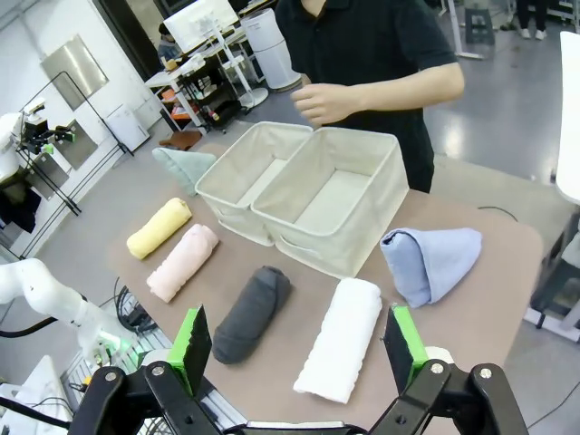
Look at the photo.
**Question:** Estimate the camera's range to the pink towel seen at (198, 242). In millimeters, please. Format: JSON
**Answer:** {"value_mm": 794}

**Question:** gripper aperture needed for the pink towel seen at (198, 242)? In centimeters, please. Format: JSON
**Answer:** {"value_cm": 8.0}

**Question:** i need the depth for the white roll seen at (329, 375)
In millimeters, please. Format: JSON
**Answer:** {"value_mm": 467}

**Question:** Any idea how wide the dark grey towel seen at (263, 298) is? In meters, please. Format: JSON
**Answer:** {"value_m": 0.075}

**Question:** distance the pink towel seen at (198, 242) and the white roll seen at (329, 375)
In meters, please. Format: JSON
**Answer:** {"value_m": 0.475}

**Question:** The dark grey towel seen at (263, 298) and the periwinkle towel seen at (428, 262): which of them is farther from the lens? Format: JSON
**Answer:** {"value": "dark grey towel"}

